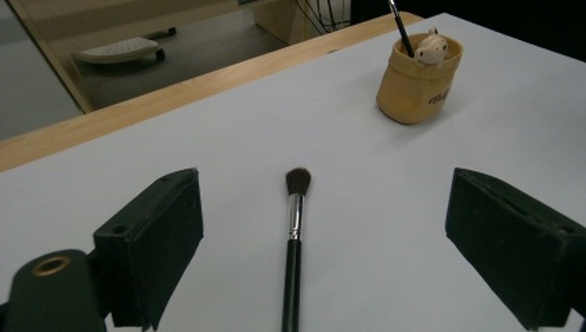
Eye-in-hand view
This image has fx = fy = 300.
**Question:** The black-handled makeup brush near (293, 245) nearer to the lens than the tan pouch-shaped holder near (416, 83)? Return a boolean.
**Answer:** true

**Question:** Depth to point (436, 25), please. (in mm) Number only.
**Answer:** 546

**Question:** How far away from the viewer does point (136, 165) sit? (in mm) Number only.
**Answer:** 318

